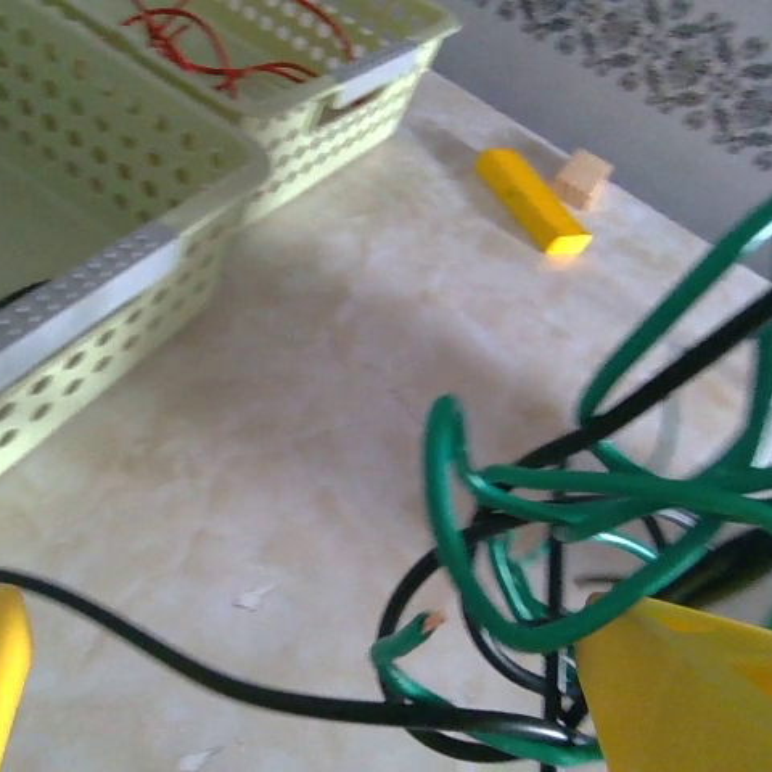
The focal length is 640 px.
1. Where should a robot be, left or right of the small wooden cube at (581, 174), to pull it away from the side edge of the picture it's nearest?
Left
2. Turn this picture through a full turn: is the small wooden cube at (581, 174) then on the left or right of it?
Right
